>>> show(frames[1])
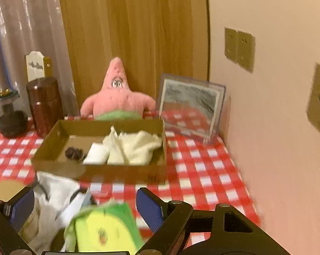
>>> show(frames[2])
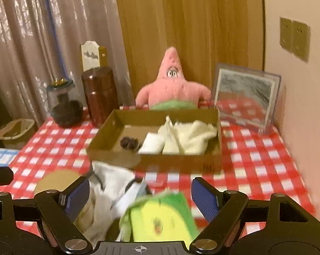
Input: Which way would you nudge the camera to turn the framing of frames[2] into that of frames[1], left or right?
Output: right
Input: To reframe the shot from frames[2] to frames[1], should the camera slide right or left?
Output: right
